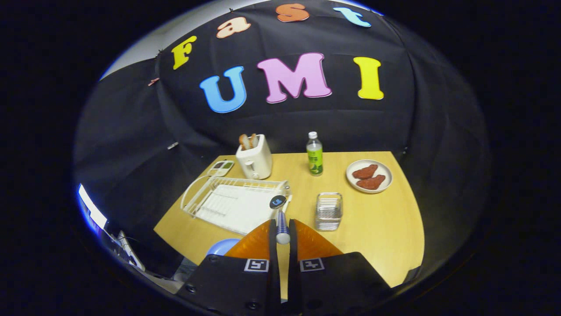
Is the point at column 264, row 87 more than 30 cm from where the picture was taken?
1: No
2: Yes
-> 2
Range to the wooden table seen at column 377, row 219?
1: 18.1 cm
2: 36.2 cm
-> 2
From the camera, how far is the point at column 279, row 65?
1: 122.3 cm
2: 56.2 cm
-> 2
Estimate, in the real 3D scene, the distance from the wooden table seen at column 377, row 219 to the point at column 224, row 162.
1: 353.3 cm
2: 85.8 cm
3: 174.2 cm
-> 2
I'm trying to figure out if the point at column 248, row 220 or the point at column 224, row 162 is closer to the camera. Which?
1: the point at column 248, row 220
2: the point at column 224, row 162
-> 1
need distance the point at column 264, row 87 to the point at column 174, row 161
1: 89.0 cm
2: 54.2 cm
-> 1
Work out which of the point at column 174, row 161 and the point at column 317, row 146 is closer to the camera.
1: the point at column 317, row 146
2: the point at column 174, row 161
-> 1
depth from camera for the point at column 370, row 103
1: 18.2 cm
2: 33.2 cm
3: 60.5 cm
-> 3
